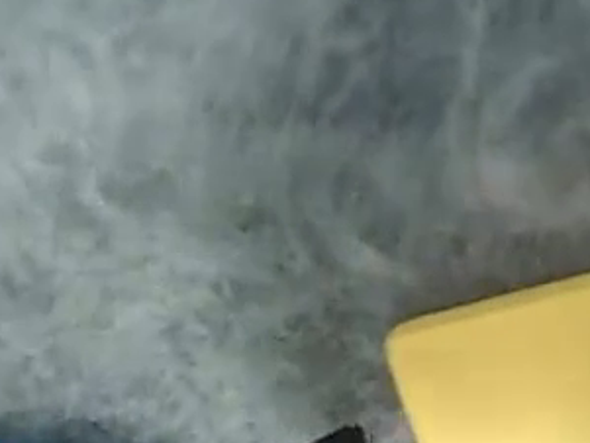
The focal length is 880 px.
Work out how far pixel (471,18) is from the camera's viewpoint. Answer in cm. Answer: Roughly 10.5 centimeters from the viewpoint.
How far into the scene is pixel (279,132), counting from the camera in cm? Answer: 11.5 centimeters.
Please report the distance between the lens and pixel (196,408). Answer in cm. Answer: Depth: 12.7 centimeters.
I want to know how far pixel (196,408) is from pixel (279,132). Answer in cm. Answer: That's roughly 4.2 centimeters.
Guess how far pixel (40,320) is from the lens. Answer in cm. Answer: Approximately 13.0 centimeters.
